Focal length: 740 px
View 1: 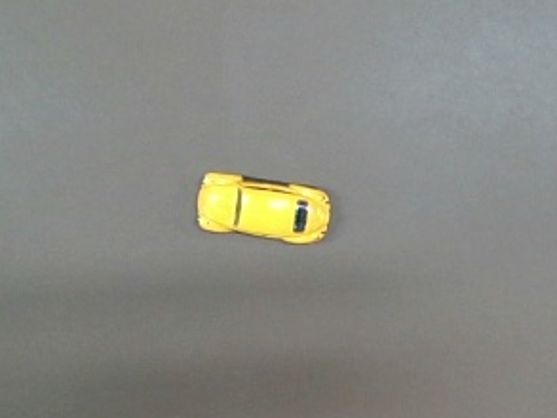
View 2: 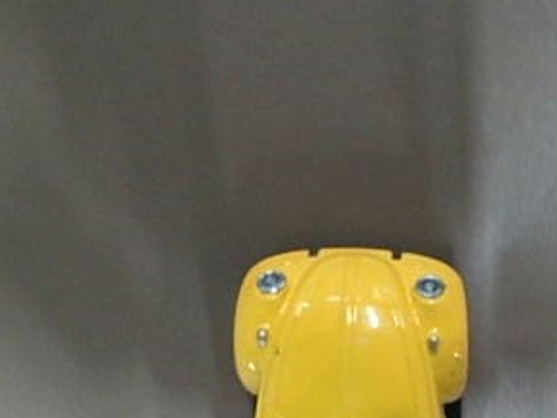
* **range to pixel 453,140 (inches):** 5.9
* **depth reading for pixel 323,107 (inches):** 6.1
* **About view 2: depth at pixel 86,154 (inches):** 6.6
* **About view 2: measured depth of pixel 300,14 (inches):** 6.0
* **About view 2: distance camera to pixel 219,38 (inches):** 6.1
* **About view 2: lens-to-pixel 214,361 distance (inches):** 6.7
